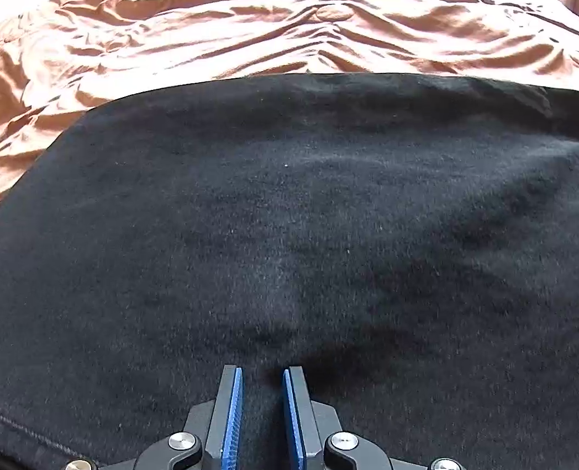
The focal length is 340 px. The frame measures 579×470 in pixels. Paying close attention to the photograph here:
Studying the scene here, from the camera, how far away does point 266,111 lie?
0.199 metres

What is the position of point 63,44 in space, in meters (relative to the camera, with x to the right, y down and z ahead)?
(-0.421, -0.403, 0.507)

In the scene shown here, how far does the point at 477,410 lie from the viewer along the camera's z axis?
0.311 feet

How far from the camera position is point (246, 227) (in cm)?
15.2

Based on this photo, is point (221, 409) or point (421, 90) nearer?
point (221, 409)

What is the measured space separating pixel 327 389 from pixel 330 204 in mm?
79

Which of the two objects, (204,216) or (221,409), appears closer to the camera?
(221,409)

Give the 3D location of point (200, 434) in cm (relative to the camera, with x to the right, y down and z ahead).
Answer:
(-2.2, 4.9, 7.4)

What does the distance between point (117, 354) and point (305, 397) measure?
76mm

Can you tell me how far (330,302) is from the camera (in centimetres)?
12.5

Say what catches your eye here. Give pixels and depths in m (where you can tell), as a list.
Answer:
- pants (319, 227): 0.147 m
- bedspread (263, 28)

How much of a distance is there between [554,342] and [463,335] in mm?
42

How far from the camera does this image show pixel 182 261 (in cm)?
14.3

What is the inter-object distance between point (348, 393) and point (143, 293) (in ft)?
0.294

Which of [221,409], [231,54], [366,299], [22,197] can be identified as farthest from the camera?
[231,54]

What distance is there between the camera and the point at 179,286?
13.5 centimetres

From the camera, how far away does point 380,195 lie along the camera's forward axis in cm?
15.5

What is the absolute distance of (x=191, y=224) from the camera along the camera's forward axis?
0.510 feet
